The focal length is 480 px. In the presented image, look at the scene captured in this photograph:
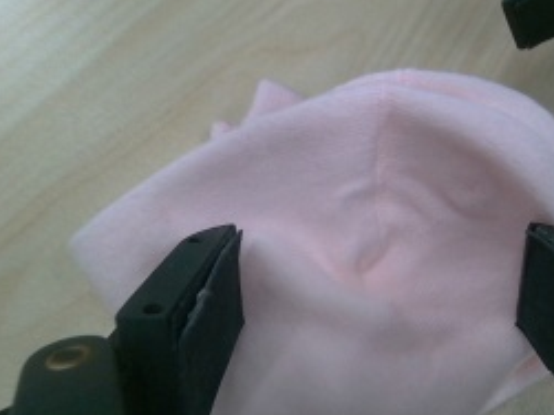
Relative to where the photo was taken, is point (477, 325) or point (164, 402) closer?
point (164, 402)

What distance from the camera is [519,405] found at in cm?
10.7

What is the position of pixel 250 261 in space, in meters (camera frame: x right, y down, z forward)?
(-0.005, 0.010, 0.093)

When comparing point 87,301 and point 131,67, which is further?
point 131,67

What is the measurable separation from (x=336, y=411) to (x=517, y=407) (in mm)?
52

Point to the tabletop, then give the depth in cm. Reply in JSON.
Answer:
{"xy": [1, 96], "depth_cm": 14.7}

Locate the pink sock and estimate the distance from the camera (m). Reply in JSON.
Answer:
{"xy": [365, 261], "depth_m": 0.092}

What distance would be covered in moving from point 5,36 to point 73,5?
0.022 meters

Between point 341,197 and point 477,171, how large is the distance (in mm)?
26

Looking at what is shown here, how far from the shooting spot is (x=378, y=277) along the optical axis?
0.302 ft

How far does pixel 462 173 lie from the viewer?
0.085 m

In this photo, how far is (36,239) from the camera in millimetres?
129

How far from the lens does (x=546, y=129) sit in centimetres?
8.2

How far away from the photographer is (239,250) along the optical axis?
3.59 inches

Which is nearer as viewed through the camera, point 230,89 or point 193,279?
point 193,279

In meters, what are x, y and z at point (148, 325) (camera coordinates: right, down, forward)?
(-0.017, 0.016, 0.066)

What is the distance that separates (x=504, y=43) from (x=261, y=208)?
0.112 meters

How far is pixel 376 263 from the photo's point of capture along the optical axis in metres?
0.092

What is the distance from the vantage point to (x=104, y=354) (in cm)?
6.6
